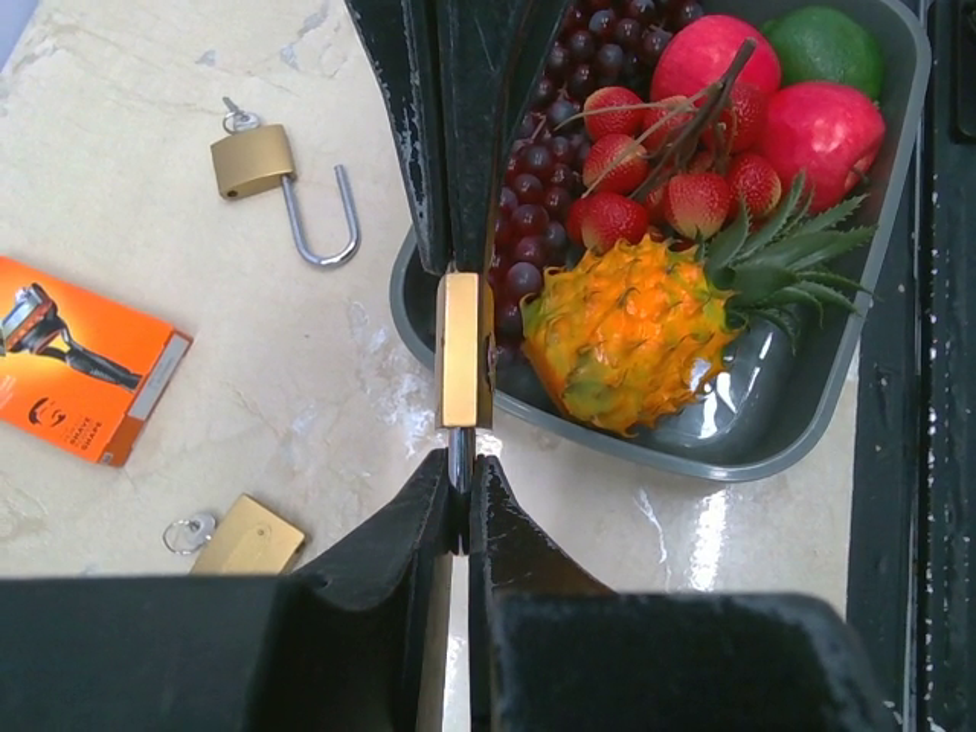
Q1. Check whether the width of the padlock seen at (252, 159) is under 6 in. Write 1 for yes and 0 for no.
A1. 1

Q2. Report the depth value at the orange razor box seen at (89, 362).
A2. ~39.0 cm

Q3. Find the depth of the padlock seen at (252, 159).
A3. ~43.6 cm

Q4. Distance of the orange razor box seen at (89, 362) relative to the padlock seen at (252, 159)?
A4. ~18.1 cm

